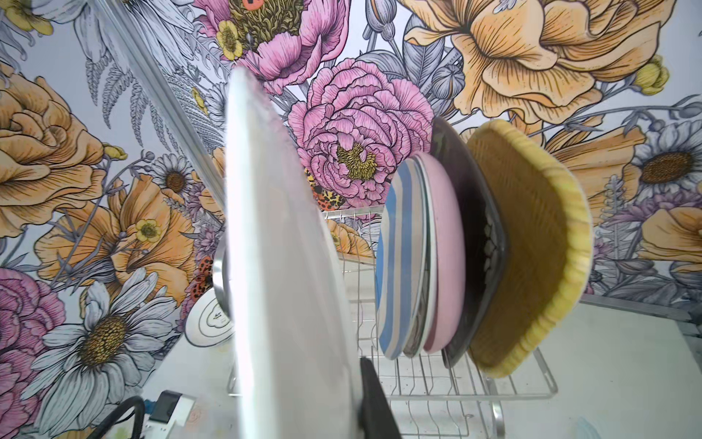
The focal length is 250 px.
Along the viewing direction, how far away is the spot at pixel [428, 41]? The spot at pixel [428, 41] sits about 38.6 centimetres away.
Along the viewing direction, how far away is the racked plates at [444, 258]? The racked plates at [444, 258] sits about 17.8 centimetres away.
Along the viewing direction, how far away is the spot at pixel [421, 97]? The spot at pixel [421, 97] sits about 43.9 centimetres away.
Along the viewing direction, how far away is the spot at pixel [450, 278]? The spot at pixel [450, 278] sits about 18.1 centimetres away.
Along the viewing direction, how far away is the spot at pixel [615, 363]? The spot at pixel [615, 363] sits about 46.9 centimetres away.
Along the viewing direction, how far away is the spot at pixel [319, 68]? The spot at pixel [319, 68] sits about 47.1 centimetres away.
